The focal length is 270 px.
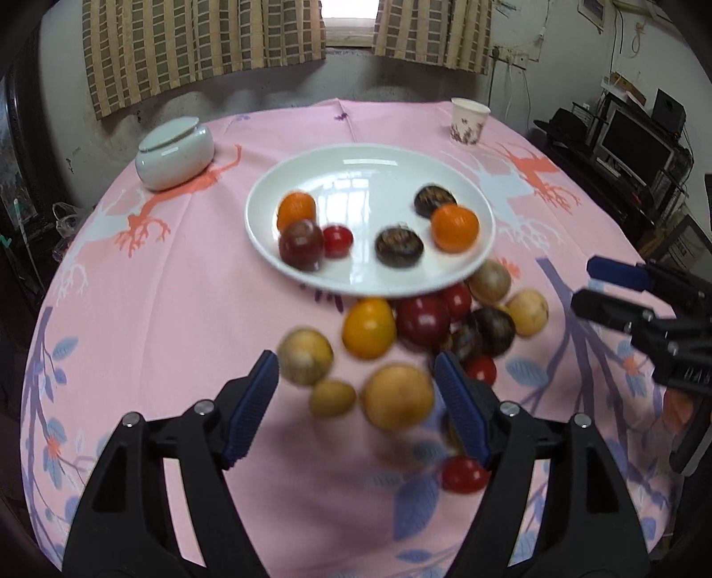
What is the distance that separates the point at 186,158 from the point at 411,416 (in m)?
0.416

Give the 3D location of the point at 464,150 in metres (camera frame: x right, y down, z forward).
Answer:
(0.189, -0.231, 0.412)

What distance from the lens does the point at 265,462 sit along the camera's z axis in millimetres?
144

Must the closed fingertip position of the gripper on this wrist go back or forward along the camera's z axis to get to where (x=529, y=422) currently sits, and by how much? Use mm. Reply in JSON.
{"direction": "back", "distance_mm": 68}

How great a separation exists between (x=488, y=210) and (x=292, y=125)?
38.8cm

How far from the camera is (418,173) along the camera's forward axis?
33.3 cm

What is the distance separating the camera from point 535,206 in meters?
0.324

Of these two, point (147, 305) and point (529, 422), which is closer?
point (529, 422)

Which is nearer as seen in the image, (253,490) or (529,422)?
(529,422)

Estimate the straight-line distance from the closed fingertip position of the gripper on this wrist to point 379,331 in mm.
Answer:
49

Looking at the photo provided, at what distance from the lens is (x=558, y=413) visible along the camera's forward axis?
160 millimetres

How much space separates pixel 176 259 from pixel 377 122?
41.7 cm

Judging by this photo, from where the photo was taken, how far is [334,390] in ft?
0.523

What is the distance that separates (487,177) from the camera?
1.187ft

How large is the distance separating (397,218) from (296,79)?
0.882 meters

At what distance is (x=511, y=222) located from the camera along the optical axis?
0.995 ft

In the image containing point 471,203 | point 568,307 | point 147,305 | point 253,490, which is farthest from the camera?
point 471,203

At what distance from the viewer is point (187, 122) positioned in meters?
0.307

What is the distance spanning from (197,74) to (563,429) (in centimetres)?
110.1

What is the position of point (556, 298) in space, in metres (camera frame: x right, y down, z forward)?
(0.212, 0.017, 0.233)

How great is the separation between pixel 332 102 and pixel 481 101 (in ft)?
2.729

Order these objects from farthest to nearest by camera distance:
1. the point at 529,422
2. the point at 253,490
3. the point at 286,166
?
the point at 286,166 > the point at 253,490 > the point at 529,422

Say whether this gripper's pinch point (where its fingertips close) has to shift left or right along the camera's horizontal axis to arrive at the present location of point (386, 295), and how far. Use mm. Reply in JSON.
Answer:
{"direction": "right", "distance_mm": 21}

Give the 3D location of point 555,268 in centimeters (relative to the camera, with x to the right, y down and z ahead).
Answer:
(23.2, -1.6, 25.7)

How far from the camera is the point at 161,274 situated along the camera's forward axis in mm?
227

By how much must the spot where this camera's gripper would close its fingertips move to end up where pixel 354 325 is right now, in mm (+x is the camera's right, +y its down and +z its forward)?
(-1, -7, 47)

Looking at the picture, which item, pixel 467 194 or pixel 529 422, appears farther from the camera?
pixel 467 194
